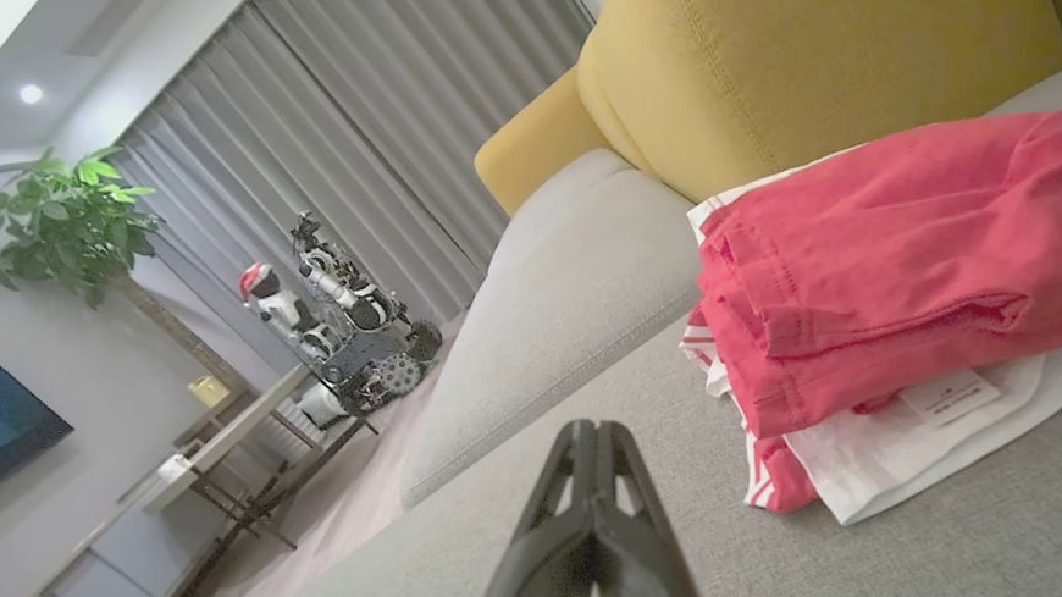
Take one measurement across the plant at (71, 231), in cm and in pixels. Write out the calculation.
Actual span ~ 60.5 cm
Opposite edges: (69, 165), (74, 293)
Span in the image = sqrt((74 - 69)**2 + (293 - 165)**2) = 128 px
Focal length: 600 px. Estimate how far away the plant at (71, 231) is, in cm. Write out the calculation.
Distance = focal length * actual span / span in the image = 600 * 60.5 / 128 = 283.6 cm
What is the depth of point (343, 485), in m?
2.395
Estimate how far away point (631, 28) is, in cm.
70.2
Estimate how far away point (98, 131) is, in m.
3.180
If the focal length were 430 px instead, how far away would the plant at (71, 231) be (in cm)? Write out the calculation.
Distance = focal length * actual span / span in the image = 430 * 60.5 / 128 = 203.2 cm
